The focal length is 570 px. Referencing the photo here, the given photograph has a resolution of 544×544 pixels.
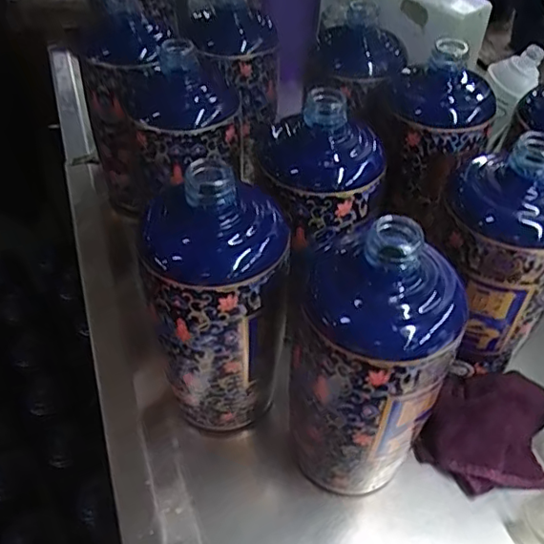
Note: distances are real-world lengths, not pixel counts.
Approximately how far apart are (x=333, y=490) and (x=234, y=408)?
0.266 ft

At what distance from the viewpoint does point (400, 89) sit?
41.5cm

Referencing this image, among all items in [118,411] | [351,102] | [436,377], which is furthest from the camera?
[118,411]

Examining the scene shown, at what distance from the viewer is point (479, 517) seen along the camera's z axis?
358mm

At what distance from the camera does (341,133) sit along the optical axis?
13.63 inches

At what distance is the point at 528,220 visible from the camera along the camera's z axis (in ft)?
1.044

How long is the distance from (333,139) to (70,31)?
0.615 metres

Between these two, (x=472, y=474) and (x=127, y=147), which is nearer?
(x=472, y=474)

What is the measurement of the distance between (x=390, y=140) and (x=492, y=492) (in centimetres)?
24.9

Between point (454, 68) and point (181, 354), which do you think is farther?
point (454, 68)

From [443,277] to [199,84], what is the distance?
0.735 ft

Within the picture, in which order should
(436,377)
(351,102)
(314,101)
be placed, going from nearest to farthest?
(436,377) → (314,101) → (351,102)

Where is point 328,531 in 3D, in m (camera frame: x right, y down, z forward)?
(0.035, 0.159, 0.350)

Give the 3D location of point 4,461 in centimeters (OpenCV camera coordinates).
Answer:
(-39.6, 28.0, 84.5)

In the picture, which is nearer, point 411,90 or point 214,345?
point 214,345

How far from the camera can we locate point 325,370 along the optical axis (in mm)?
275

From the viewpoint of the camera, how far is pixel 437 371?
0.270 meters

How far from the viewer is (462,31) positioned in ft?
1.598

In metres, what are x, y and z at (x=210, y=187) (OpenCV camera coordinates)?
(-0.030, -0.042, 0.281)

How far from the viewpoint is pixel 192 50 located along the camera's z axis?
1.284 ft

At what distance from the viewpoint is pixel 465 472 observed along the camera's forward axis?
36.3cm

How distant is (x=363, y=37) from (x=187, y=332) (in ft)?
0.921

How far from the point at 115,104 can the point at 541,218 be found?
329 mm
